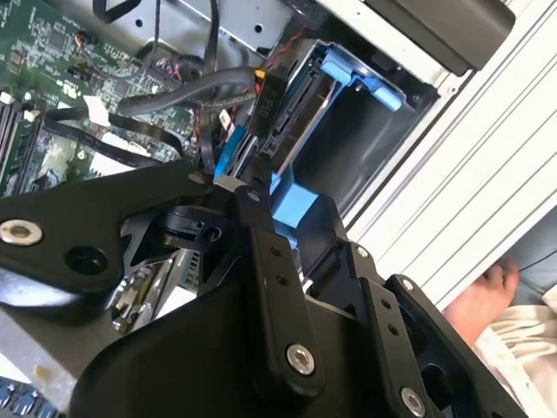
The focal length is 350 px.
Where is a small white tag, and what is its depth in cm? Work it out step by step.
Pixel: (97, 109)
Endpoints: (93, 96), (101, 126)
Apparent span = sqrt((101 - 93)**2 + (126 - 96)**2) = 31 px
Real span ~ 1.9 cm
Depth = focal length * real span / apparent span = 350 * 1.9 / 31 = 21.5 cm
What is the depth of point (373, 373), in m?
0.074
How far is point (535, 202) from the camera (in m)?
0.405
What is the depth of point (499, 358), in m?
0.610
